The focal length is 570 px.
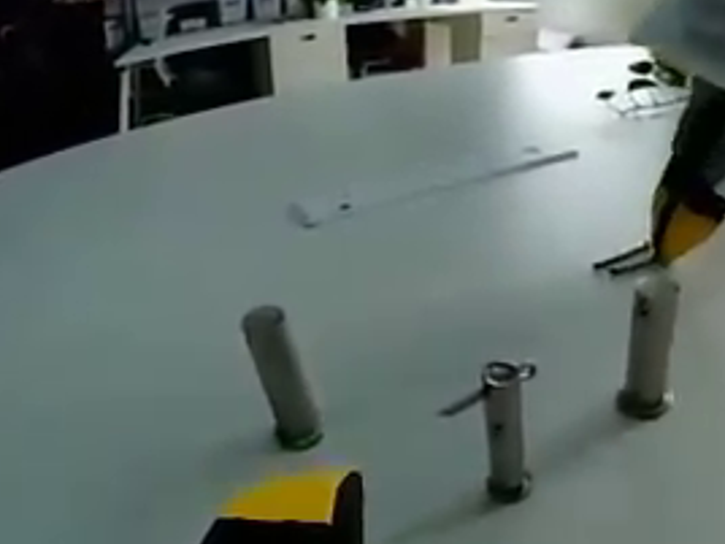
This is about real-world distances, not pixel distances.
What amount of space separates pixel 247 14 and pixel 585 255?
535.6cm

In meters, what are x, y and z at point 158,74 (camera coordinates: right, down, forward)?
(-1.676, -1.407, 4.058)

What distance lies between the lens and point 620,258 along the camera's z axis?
36.2cm

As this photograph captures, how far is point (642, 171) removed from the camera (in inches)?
19.67

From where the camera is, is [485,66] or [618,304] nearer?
[618,304]

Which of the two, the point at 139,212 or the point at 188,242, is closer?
the point at 188,242

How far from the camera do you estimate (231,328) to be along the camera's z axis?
360 millimetres

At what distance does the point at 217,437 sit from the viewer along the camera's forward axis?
27.5 centimetres

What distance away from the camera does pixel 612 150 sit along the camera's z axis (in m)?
0.565

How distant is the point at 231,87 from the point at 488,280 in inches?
162.98

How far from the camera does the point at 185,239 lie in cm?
49.2

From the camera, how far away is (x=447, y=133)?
2.230ft

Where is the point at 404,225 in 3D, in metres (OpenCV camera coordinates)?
(0.034, -0.036, 0.458)

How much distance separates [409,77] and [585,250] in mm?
754

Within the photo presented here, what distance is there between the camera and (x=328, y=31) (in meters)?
2.907

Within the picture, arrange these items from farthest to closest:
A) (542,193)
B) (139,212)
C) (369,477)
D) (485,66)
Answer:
(485,66)
(139,212)
(542,193)
(369,477)

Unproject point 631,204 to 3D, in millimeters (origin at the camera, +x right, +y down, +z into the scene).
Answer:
(224, -57, 439)

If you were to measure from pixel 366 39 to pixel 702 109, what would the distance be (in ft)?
12.618

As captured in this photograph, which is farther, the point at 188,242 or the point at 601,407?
the point at 188,242

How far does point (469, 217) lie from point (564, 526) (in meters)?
0.295

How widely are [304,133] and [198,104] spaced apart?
380.9cm

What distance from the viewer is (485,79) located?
3.200 feet

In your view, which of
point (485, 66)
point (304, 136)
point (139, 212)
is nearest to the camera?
point (139, 212)
